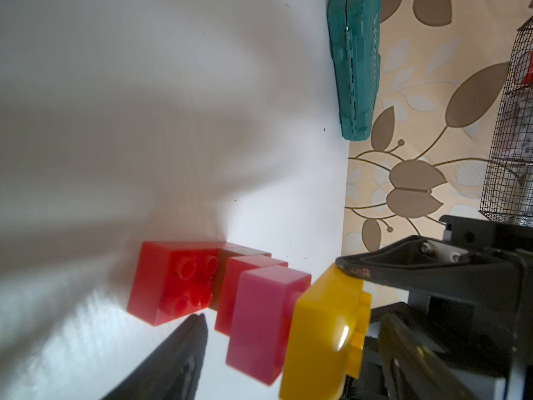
Is the teal plastic case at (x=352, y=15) less than 55 centimetres from the gripper's fingertips? Return a boolean. True
Distance from the end of the fingers to the pink brick at (x=270, y=288), please. (in centimetres) Number only. 2.0
